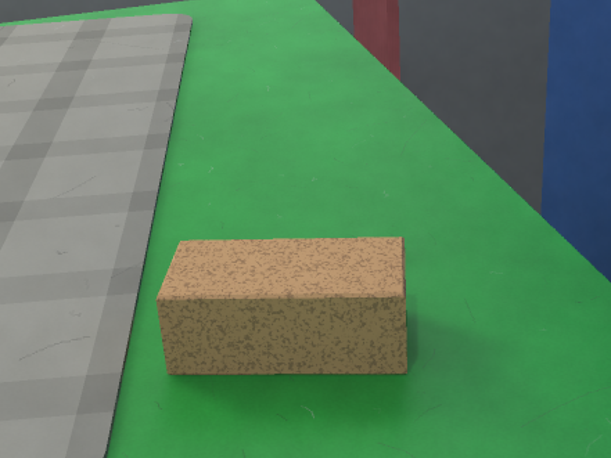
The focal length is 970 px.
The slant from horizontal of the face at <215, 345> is 90 deg.
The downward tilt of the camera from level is 28 deg.
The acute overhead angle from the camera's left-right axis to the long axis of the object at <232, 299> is 5 deg.
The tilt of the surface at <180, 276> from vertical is 90 deg.
